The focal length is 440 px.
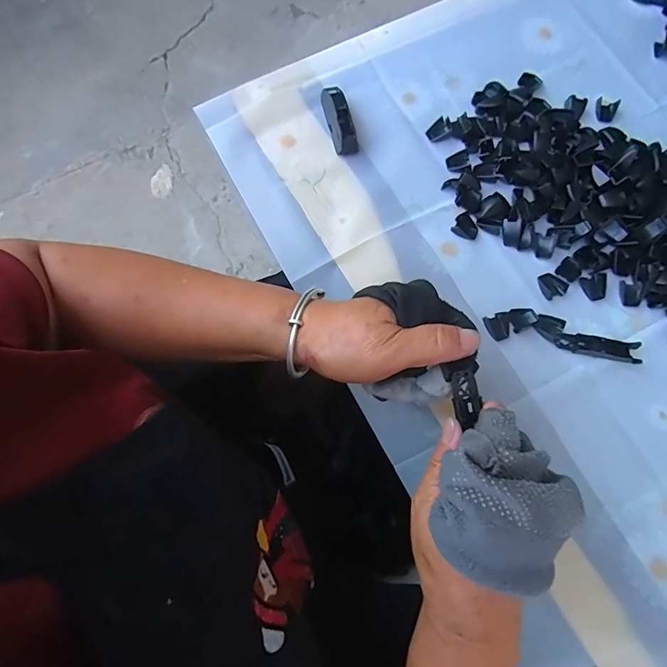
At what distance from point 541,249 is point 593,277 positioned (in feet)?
0.162

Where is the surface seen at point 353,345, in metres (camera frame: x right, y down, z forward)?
(0.012, 0.007, 0.257)

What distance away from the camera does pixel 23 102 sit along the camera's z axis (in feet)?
3.221

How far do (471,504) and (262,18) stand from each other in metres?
1.198

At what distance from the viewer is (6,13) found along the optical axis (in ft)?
3.267

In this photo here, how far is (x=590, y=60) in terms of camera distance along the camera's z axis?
0.468 m

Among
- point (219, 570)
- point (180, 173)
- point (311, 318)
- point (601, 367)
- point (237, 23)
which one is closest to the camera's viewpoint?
point (219, 570)

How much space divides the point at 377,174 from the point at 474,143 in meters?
0.098

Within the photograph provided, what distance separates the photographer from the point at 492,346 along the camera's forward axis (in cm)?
37.0

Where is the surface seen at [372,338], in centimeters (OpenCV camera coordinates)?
(2.3, 0.3, 25.4)

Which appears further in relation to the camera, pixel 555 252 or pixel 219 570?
pixel 555 252

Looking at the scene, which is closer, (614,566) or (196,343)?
(196,343)

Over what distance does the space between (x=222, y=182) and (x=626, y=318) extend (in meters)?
0.815

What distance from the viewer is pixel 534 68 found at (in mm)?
457

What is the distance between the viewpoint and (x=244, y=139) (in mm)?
428

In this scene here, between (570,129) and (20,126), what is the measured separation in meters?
1.077

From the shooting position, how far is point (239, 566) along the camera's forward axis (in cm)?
24.2

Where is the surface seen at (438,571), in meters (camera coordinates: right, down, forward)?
(0.058, 0.131, 0.244)

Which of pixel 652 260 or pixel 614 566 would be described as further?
pixel 652 260

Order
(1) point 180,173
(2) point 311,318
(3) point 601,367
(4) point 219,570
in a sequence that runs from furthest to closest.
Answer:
(1) point 180,173 > (3) point 601,367 > (2) point 311,318 > (4) point 219,570

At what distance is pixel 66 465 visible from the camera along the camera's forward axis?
202mm

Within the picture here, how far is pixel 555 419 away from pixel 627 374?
2.96 inches

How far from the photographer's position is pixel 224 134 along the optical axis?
42.9cm
